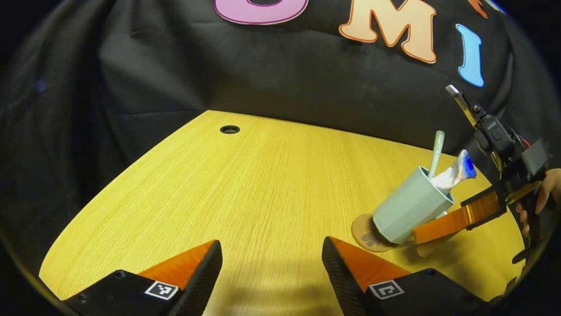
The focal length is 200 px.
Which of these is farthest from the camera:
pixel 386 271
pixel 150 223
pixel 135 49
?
pixel 135 49

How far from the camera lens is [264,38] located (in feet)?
1.48

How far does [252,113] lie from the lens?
1.974ft

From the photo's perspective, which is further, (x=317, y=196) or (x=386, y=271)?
(x=317, y=196)

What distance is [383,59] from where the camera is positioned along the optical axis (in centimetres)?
45.4

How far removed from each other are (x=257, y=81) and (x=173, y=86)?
0.26m

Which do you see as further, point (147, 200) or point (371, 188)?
point (371, 188)

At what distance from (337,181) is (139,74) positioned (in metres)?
0.65

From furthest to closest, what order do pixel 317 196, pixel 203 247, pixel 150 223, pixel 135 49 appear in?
1. pixel 135 49
2. pixel 317 196
3. pixel 150 223
4. pixel 203 247

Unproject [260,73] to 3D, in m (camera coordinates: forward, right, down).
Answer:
(0.518, -0.055, -0.274)

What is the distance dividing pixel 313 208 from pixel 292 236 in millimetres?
66

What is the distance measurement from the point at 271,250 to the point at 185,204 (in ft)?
0.48

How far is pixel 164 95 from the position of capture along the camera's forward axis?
512 millimetres

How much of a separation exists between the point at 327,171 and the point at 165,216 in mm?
305

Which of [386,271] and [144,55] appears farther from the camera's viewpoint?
[144,55]

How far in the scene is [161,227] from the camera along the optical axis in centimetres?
21.4

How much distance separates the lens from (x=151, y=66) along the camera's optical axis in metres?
0.45

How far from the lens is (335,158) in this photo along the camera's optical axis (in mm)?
437

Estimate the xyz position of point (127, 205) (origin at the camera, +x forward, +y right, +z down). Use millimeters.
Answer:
(229, -236, 82)

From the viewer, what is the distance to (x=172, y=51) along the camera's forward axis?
17.63 inches

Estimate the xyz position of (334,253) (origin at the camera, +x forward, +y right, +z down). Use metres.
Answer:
(0.120, 0.038, 0.075)

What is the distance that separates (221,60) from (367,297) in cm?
62.1

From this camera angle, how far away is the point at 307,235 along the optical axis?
0.24 metres
